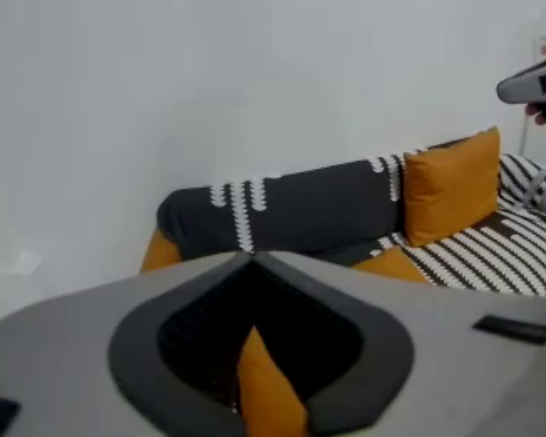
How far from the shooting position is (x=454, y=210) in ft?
2.835

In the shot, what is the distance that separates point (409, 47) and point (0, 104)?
147.2cm

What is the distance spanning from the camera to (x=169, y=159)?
0.740 metres

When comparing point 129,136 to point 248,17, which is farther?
point 129,136

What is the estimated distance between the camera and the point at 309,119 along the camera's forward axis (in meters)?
0.793

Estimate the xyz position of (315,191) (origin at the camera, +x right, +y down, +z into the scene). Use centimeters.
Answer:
(14.6, -8.7, 86.8)

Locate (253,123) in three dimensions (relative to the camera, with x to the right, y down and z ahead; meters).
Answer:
(-0.057, -0.297, 0.751)

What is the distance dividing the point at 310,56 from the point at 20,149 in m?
1.032

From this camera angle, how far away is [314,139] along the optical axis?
83.6cm

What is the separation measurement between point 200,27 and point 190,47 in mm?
68

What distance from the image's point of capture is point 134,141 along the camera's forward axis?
2.225 ft

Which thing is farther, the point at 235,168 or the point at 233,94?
the point at 235,168

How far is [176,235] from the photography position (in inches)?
30.64

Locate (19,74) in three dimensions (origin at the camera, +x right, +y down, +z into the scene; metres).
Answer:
(-0.783, -0.374, 0.451)

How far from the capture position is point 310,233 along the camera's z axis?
90.7 cm

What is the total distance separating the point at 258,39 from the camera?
2.006ft

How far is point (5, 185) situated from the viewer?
2.045 feet

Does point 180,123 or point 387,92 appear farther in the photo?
point 387,92

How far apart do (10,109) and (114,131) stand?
384 millimetres

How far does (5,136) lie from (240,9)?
898 millimetres

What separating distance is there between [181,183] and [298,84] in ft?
1.655
